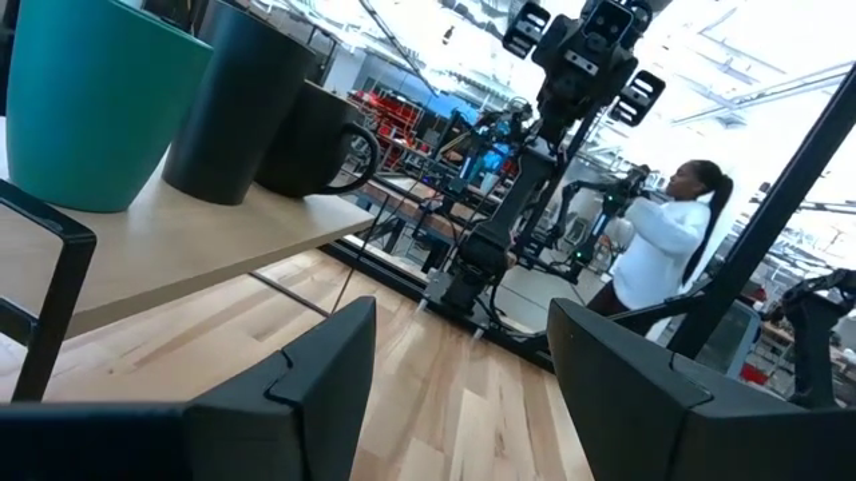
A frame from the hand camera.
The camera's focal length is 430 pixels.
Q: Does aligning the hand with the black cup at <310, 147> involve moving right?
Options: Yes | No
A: No
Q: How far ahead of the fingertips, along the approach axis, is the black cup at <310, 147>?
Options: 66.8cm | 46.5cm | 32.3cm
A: 32.3cm
